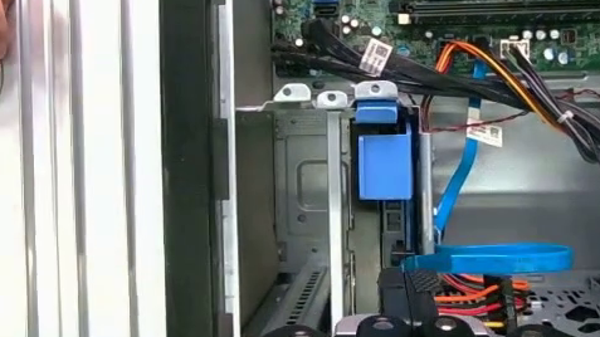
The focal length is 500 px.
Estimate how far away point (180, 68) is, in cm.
19.0
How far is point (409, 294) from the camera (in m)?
0.146
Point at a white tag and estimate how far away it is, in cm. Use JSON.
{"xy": [377, 50], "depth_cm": 27.1}
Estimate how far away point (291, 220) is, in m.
0.359
